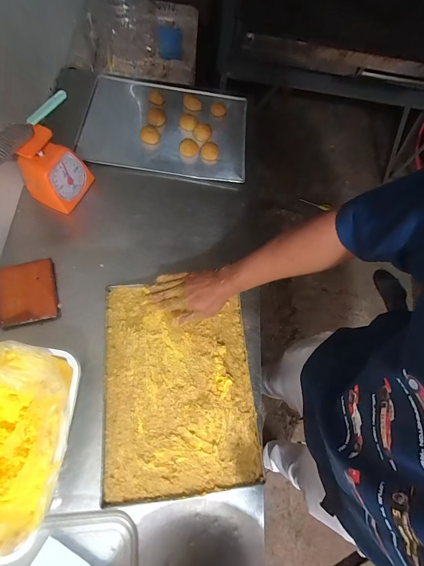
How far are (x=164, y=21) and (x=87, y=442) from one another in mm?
1504

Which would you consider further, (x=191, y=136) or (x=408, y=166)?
(x=408, y=166)

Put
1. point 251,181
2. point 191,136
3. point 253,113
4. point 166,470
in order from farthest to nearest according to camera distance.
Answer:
point 251,181, point 253,113, point 191,136, point 166,470

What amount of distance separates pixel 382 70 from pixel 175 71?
704 millimetres

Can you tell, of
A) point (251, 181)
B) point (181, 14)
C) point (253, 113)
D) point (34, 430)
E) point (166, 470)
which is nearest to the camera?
point (34, 430)

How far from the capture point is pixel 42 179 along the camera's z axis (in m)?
0.635

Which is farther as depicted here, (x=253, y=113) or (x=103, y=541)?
(x=253, y=113)

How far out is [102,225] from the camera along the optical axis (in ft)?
2.324

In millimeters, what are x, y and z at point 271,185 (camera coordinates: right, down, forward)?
(386, -628, 1795)

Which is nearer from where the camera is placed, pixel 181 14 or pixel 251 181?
pixel 181 14

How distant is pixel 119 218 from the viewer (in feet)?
2.343

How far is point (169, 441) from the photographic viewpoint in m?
0.537

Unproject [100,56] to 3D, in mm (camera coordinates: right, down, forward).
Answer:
(-406, -824, 1020)

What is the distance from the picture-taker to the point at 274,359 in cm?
141.9

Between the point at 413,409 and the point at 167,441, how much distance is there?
432 mm

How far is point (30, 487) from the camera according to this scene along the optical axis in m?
0.439

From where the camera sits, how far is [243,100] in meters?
0.904

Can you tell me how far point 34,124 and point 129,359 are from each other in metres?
0.533

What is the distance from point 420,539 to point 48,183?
80.0 centimetres

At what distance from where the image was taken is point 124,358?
0.579 metres

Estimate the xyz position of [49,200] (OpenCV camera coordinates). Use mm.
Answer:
(-401, -202, 689)

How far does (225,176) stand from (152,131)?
9.54 inches

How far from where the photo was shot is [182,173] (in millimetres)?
759
